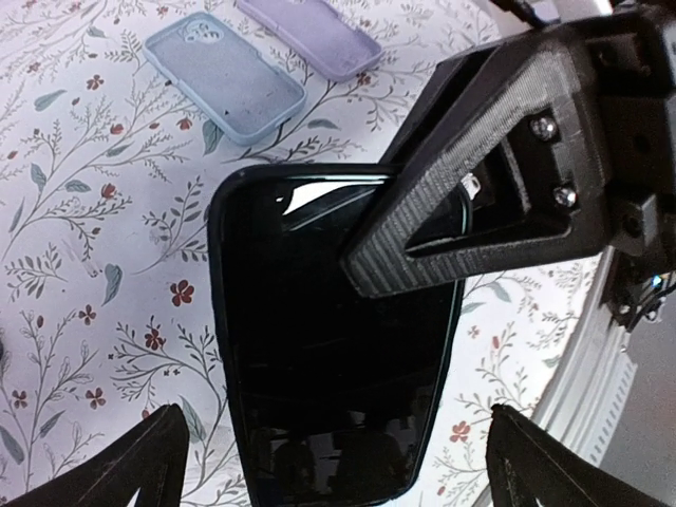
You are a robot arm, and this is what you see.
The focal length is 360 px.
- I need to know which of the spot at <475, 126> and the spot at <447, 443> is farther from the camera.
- I'd go with the spot at <447, 443>.
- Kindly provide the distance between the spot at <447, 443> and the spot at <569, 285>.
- Just about 20.7 centimeters.
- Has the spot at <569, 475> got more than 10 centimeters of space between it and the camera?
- Nope.
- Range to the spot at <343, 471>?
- Estimated at 12.0 centimeters.
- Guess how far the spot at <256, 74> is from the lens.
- The camera is 27.8 centimeters from the spot at <256, 74>.
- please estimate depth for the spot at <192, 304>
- Approximately 21.7 centimeters.
